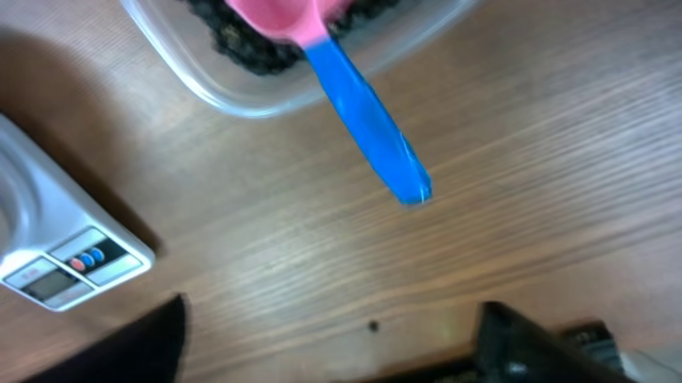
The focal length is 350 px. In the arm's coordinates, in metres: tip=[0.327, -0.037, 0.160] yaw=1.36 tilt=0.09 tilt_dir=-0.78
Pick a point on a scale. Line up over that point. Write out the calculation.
Scale: at (71, 254)
Where the gripper would land: (351, 121)
Error right in the picture ≈ -0.245 m
Error up in the picture ≈ -0.122 m
Picture right, in the arm's axes = (cos(yaw), sin(yaw)) = (cos(1.36), sin(1.36)) = (0.209, 0.978)
Picture up, in the arm's axes = (-sin(yaw), cos(yaw)) = (-0.978, 0.209)
Move = error right × picture right + error up × picture up = -0.245 × (0.209, 0.978) + (-0.122) × (-0.978, 0.209) = (0.068, -0.265) m
New position = tip + move = (0.327, -0.037) + (0.068, -0.265) = (0.395, -0.302) m
Distance to move = √(0.068² + (-0.265)²) = 0.274 m
Lined up to begin with (within 0.02 m)? 0.274 ≥ 0.02, so no
